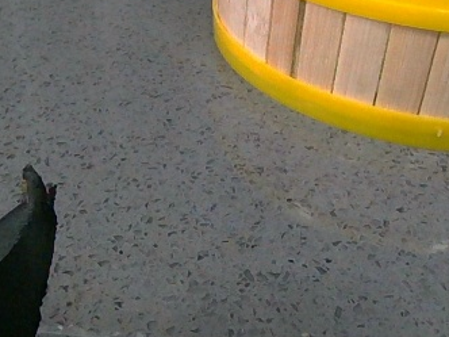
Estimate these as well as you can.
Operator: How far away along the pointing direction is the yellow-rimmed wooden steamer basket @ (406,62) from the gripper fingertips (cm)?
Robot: 10.7
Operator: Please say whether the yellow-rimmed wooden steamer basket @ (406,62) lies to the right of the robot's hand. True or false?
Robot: True.
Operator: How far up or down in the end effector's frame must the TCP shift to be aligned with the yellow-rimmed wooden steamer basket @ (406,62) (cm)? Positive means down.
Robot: 2.2
